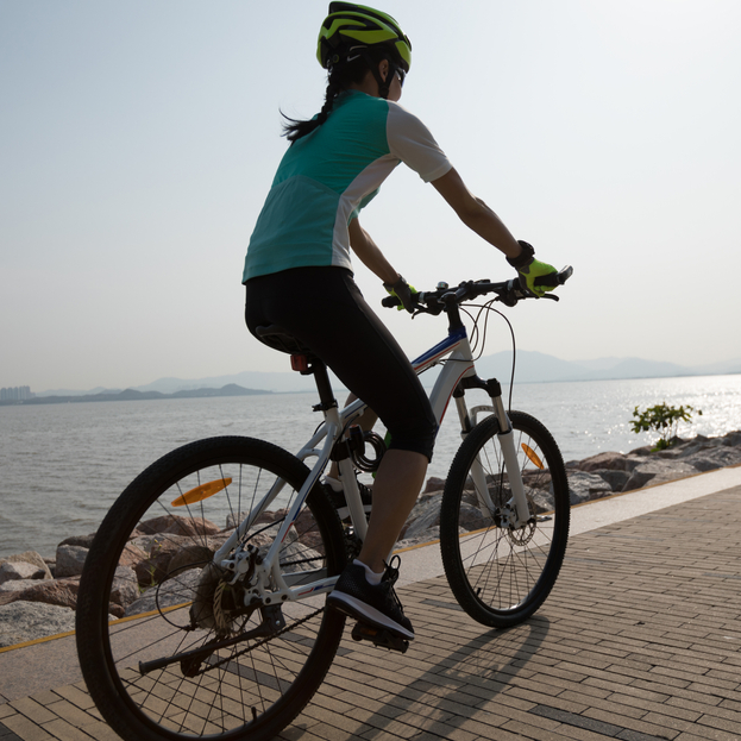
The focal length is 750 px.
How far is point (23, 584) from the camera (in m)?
6.074
